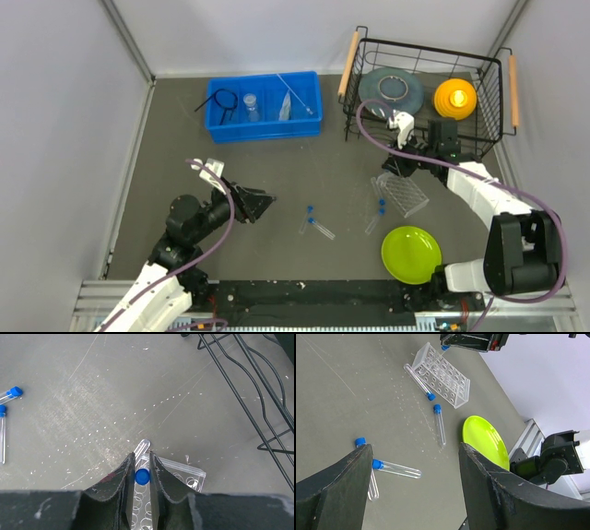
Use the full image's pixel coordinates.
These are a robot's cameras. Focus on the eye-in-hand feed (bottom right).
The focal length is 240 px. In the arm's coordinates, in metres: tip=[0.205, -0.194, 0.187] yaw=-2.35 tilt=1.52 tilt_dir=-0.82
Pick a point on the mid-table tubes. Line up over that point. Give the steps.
Mid-table tubes: pixel (397, 470)
Where the gripper would land: (316, 511)
Error right in the image: about 0.102 m
Error up in the image: about 0.078 m
Image right, in the arm's axes = (cos(yaw), sin(yaw)) = (cos(-2.35), sin(-2.35)) = (-0.703, -0.711)
Image up, in the arm's axes = (-sin(yaw), cos(yaw)) = (0.711, -0.703)
Move = error right * image right + error up * image up = 0.102 * (-0.703, -0.711) + 0.078 * (0.711, -0.703) = (-0.016, -0.127) m
New position = tip + move = (0.205, -0.194) + (-0.016, -0.127) = (0.189, -0.321) m
Length of the move = sqrt((-0.016)^2 + (-0.127)^2) = 0.128 m
Lined up before moving (within 0.02 m)? 0.128 >= 0.02, so no
